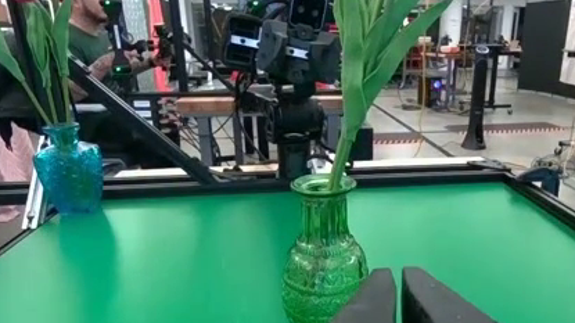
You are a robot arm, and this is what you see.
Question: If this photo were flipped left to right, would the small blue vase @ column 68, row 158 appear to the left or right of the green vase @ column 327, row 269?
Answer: Right

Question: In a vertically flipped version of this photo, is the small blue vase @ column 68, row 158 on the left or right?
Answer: Left

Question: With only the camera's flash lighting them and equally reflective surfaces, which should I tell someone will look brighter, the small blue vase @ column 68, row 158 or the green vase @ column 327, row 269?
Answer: The green vase

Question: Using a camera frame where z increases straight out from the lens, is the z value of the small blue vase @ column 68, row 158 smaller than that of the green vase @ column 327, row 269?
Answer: No

